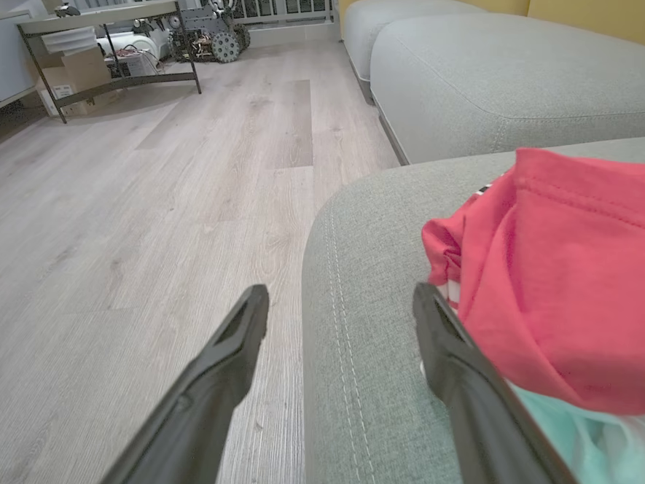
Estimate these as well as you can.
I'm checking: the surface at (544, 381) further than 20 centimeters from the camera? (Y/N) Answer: N.
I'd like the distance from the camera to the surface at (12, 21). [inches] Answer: 68.1 inches.
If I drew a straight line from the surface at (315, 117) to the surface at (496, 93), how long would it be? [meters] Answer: 1.082 meters.
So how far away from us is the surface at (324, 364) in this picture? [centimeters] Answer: 25.1 centimeters.
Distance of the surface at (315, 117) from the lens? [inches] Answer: 62.8 inches.
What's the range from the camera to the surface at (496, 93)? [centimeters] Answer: 60.5 centimeters.
